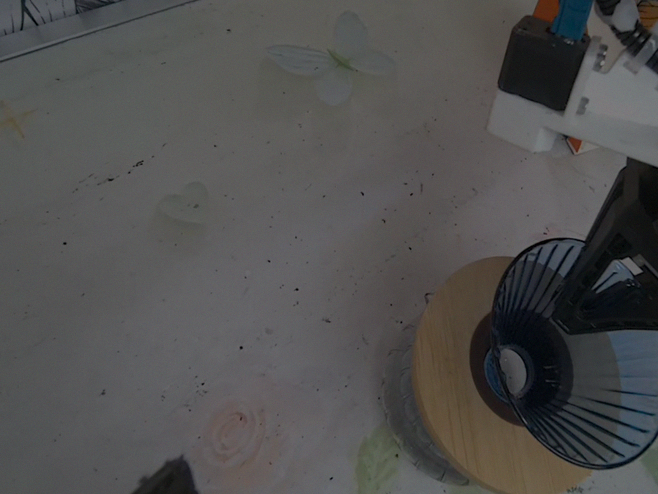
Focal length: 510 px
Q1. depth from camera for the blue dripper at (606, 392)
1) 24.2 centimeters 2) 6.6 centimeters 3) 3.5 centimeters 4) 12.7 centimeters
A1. 1)

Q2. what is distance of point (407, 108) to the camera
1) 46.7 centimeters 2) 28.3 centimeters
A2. 1)

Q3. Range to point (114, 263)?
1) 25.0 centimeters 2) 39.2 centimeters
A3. 2)

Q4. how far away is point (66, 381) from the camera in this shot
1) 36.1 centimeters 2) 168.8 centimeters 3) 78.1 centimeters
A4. 1)

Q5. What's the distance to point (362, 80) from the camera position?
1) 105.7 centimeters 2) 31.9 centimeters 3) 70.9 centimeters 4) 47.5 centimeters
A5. 4)

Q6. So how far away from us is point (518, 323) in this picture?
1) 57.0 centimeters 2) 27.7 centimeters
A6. 2)

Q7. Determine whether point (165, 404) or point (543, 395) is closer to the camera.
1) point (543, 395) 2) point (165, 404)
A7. 1)

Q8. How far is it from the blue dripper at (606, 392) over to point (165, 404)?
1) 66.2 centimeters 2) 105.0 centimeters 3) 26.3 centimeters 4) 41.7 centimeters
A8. 3)

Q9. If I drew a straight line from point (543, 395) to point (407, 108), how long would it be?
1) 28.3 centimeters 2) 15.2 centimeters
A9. 1)

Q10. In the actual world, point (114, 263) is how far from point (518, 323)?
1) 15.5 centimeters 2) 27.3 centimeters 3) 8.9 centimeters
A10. 2)

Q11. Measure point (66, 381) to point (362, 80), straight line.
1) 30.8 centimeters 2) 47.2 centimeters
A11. 1)

